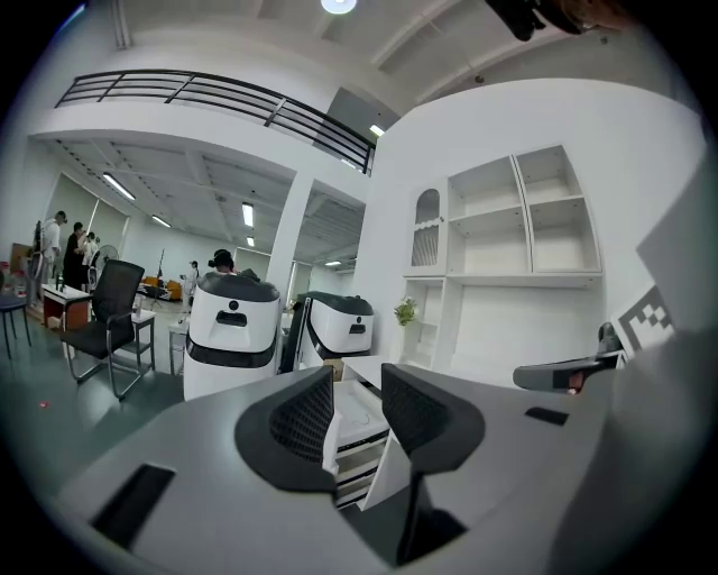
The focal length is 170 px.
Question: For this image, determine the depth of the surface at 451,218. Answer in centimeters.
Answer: 86.9 centimeters

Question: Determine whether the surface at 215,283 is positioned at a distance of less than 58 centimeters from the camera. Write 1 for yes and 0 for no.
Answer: 0

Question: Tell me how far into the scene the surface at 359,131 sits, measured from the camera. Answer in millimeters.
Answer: 2475 millimeters

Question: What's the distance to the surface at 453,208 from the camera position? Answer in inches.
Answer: 35.6 inches

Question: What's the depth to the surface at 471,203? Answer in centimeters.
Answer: 96.6 centimeters

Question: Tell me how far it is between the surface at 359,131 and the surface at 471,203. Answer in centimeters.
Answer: 280.7 centimeters

